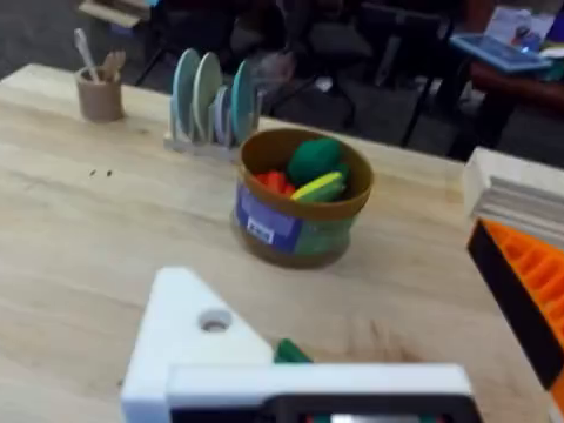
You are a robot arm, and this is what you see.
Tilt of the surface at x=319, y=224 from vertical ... 6°
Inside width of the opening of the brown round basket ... 13.2 centimetres
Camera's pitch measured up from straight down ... 51°
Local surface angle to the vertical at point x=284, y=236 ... 4°
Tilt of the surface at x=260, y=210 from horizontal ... 86°
